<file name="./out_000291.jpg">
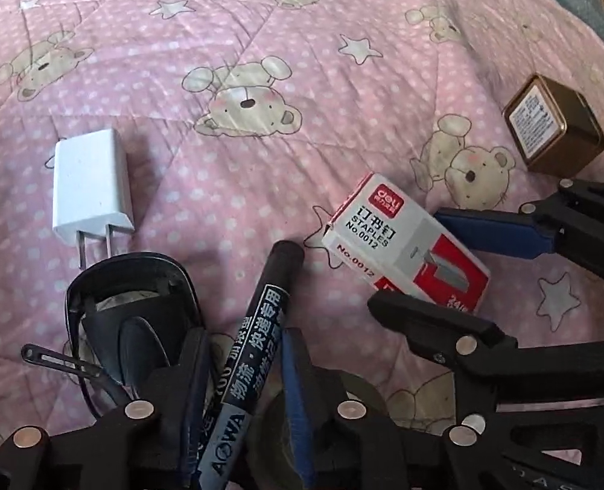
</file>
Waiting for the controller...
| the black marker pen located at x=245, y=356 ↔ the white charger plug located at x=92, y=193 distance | 83 mm |
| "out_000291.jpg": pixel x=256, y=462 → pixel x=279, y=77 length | 182 mm |
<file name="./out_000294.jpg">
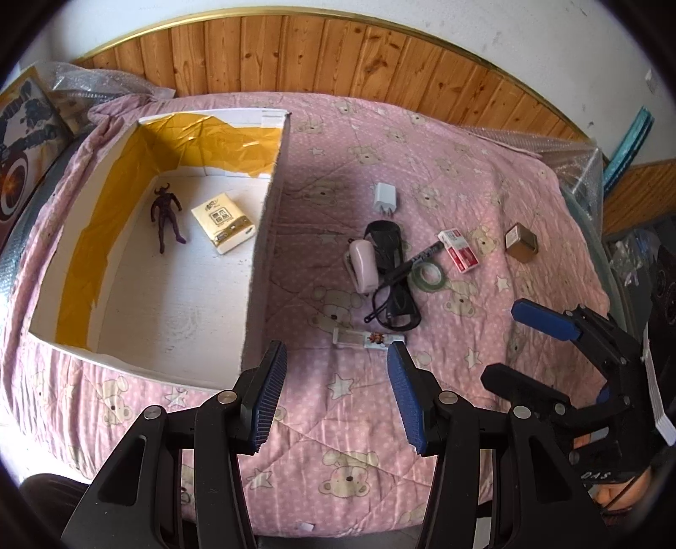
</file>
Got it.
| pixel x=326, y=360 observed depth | 265 mm |
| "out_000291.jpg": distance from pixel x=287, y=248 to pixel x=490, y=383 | 87 mm |
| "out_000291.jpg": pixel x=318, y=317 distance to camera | 142 mm |
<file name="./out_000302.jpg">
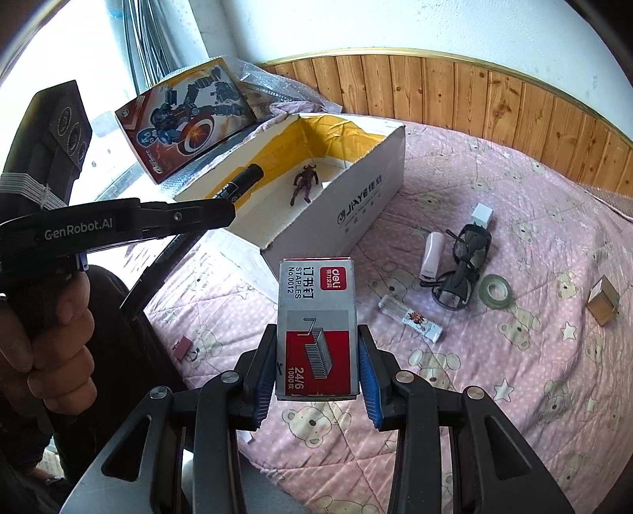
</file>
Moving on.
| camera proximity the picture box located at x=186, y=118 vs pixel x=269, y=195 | pixel x=269, y=195 |
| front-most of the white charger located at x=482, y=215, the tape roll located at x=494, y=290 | the tape roll |
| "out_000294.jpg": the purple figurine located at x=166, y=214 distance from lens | 296 mm |
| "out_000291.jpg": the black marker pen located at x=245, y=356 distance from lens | 116 mm |
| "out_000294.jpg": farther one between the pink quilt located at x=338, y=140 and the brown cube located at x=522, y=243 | the pink quilt |
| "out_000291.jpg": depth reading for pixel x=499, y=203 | 176 mm |
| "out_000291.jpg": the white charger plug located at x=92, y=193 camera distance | 123 mm |
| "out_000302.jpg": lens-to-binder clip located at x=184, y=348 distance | 286 mm |
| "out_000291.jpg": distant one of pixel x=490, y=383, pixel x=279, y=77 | pixel x=279, y=77 |
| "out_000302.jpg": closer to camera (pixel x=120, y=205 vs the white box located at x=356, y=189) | pixel x=120, y=205 |
